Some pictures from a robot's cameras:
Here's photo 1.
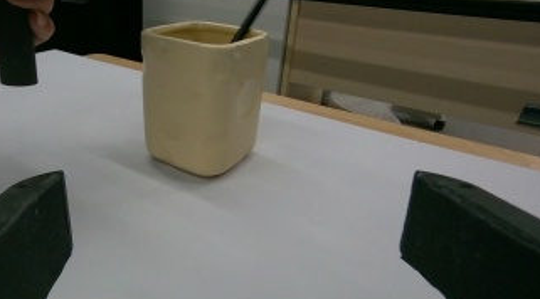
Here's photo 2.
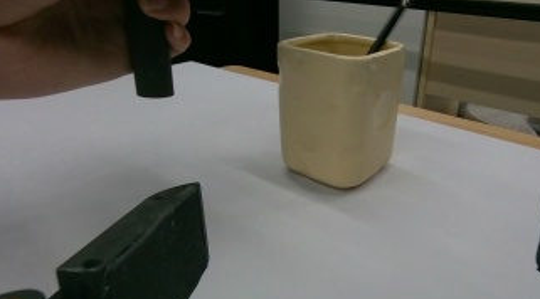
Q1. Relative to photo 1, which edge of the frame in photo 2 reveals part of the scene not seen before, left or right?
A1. left

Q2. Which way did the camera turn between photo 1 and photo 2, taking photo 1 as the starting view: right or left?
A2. left

